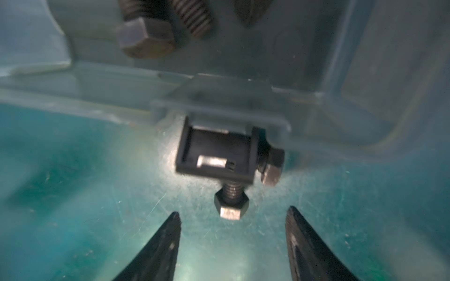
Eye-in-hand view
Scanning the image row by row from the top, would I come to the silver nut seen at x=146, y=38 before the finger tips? Yes.
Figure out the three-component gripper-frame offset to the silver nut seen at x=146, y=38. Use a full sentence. Relative to the gripper's fingertips, the silver nut seen at x=146, y=38 is positioned 3.3cm to the left, 9.2cm up and 1.2cm forward.
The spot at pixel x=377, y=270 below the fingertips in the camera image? Yes.
